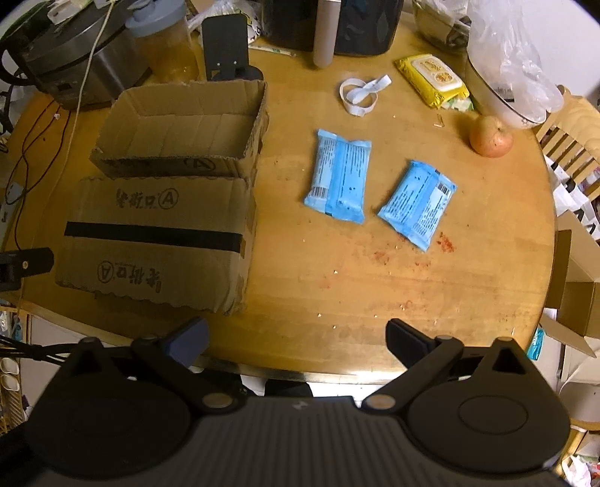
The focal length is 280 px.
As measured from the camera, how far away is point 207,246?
0.236 meters

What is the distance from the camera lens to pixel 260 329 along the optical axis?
30.1 cm

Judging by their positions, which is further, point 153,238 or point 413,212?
point 413,212

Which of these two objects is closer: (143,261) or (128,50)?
(143,261)

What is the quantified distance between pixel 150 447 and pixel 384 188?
355mm

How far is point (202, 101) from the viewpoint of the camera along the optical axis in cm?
33.3

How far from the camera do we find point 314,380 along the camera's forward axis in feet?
0.969

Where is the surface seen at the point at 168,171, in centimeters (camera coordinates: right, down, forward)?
(-15.6, -10.2, 28.4)

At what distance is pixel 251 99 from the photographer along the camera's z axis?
0.327 meters

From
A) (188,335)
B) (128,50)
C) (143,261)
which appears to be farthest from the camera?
(128,50)

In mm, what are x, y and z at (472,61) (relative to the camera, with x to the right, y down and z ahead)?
(293, -343, 324)

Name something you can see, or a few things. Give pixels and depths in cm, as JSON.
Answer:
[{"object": "apple", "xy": [489, 136], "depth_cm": 32.3}, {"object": "lid", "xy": [154, 239], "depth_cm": 23.6}, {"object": "box", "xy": [180, 131], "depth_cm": 35.1}]

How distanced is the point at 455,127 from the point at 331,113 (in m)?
0.213

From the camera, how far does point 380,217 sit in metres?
0.333

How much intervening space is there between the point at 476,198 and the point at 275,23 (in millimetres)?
447

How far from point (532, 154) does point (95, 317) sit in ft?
2.641

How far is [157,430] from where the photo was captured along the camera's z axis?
4.3 cm

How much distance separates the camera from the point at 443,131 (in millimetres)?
369
